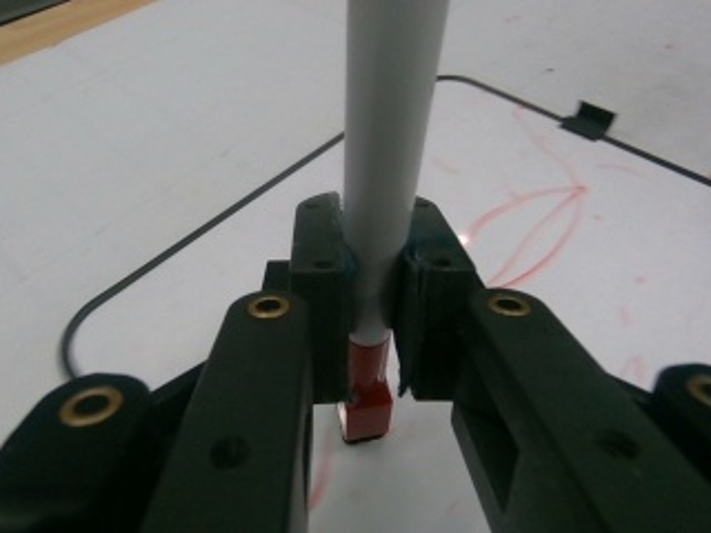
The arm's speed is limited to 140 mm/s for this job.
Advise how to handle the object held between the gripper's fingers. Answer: Grip it firmly and keep it upright.
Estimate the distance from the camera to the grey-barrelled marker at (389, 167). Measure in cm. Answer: 7.6
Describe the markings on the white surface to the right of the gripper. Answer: There are curved red lines that meet at a point, with faint red smudges around them.
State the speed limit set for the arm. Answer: 140 mm/s
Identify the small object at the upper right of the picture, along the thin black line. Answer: It is a small black clip or tab attached to the line.
